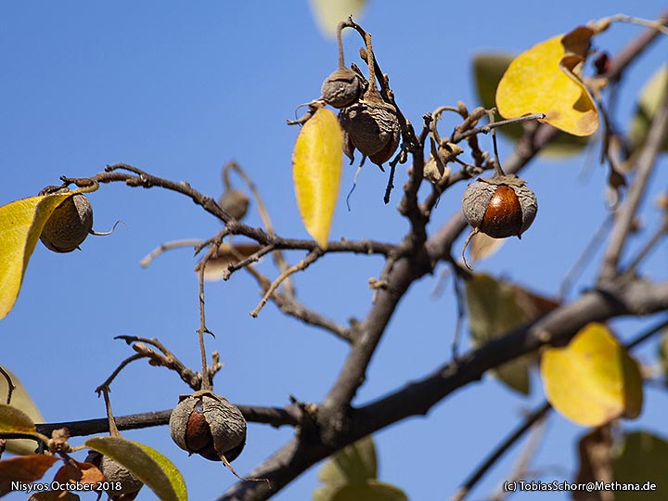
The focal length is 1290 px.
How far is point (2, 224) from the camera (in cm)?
28.7
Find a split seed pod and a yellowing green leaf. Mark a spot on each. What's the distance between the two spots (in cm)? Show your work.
Split seed pod: at (370, 122), depth ≈ 27.8 cm
Yellowing green leaf: at (318, 173), depth ≈ 26.8 cm
Offset across the image ≈ 1.6 cm
Depth offset = 27.8 - 26.8 = 1.0 cm
Distance = sqrt(offset across the image^2 + depth offset^2) = sqrt(1.6^2 + 1.0^2) = 1.9 cm
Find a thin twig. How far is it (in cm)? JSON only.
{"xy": [203, 323], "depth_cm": 29.5}
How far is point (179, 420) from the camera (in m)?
0.29
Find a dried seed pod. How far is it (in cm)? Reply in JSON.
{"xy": [208, 426], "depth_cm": 28.4}
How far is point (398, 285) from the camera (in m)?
0.37
